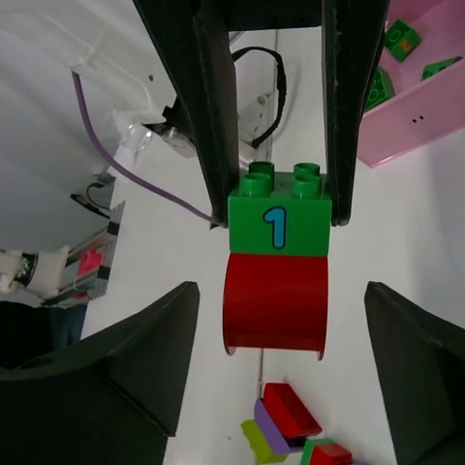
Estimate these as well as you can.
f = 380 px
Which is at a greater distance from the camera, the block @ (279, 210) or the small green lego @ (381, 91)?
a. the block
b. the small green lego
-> b
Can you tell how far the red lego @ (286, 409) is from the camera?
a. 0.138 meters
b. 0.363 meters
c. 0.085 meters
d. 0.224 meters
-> b
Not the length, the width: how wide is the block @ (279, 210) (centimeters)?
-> 3.1 centimeters
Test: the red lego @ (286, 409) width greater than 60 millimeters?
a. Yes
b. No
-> b
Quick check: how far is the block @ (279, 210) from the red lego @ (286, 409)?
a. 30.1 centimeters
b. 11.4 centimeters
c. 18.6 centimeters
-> a
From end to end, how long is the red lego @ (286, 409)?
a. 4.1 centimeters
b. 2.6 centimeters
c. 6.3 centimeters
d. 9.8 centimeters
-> c
